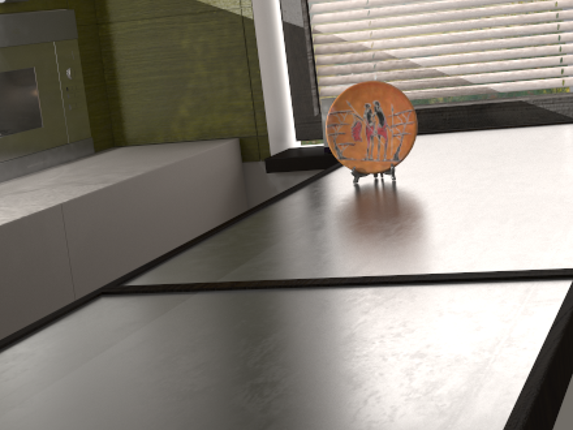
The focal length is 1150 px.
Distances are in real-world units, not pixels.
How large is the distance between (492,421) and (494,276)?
18.0 inches

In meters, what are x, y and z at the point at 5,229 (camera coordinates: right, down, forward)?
(-0.61, 0.03, 2.59)

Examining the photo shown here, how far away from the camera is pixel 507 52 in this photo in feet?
11.8

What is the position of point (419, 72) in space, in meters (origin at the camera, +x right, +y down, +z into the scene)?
(0.43, -0.46, 3.72)

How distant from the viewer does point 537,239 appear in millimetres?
1565

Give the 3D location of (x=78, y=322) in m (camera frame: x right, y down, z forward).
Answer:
(-0.25, 0.13, 1.45)

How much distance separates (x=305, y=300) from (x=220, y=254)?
356 mm

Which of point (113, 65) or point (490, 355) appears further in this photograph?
point (113, 65)

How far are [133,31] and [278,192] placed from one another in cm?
71

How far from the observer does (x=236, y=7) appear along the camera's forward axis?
368cm

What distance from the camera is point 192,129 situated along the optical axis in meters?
3.83

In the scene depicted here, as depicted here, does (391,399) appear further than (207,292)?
No

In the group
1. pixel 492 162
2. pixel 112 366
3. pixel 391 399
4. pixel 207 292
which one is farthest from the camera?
pixel 492 162

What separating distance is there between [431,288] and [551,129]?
4.61 feet

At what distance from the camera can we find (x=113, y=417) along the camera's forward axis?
1.08 metres

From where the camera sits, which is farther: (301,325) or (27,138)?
(27,138)

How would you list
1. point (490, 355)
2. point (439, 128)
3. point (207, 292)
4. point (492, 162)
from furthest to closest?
1. point (439, 128)
2. point (492, 162)
3. point (207, 292)
4. point (490, 355)

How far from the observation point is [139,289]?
1.56 meters

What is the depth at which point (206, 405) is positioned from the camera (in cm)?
108

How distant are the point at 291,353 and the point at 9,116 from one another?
2.37 m

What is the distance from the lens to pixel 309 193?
7.20ft

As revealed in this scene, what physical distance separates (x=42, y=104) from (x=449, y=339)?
8.44 feet

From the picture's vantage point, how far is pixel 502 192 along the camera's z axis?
1951 mm
